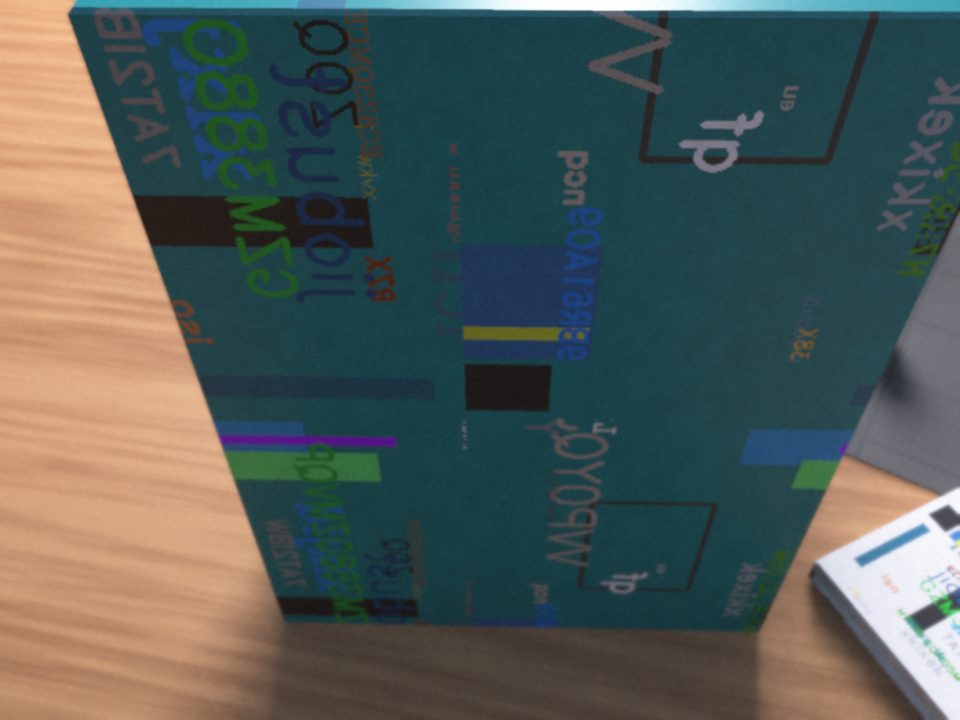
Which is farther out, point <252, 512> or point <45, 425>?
point <45, 425>
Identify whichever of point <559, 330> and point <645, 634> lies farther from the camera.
point <645, 634>
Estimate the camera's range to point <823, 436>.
22.3 cm
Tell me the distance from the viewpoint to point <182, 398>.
36.9 cm
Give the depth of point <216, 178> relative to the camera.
17.1 cm
